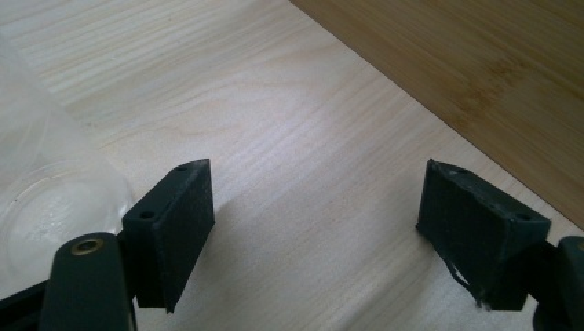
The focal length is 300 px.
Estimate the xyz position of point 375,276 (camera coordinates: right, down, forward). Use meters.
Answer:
(0.027, 0.036, 0.097)

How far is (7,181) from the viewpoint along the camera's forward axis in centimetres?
11.4

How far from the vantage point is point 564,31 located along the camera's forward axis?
7.7 centimetres

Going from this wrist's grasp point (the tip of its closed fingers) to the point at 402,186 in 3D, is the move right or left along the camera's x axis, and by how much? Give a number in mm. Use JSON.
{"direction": "right", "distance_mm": 32}

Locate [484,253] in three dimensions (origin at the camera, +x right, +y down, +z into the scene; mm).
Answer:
(44, 20, 67)

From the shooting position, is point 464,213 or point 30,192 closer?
point 464,213

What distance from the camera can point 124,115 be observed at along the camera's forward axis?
0.423 feet

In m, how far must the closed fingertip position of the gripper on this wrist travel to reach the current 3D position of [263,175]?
0.02

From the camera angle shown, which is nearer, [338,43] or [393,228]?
[393,228]

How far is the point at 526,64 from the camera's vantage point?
0.09 metres

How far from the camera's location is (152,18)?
0.16 meters

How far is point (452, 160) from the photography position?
0.12 metres

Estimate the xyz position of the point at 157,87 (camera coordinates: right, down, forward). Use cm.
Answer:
(-6.1, -3.6, 13.6)

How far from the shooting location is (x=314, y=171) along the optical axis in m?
0.12

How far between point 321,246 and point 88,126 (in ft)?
0.36

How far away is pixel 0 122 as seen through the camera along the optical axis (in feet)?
0.42

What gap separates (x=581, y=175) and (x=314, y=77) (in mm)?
102

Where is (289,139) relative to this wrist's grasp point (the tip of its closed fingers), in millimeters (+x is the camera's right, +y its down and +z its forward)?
(-10, -18, 8)

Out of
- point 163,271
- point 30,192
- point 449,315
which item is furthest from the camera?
point 30,192

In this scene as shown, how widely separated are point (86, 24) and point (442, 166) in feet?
0.61

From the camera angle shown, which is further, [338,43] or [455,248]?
[338,43]

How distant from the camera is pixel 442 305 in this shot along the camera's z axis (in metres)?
0.09

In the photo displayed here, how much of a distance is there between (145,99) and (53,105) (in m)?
0.04

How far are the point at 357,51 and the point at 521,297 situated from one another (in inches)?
4.58

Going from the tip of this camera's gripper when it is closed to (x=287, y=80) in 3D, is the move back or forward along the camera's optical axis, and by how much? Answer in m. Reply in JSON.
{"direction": "forward", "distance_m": 0.024}

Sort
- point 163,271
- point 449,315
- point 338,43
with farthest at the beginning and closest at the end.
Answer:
point 338,43, point 449,315, point 163,271

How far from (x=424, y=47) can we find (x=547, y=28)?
0.127ft
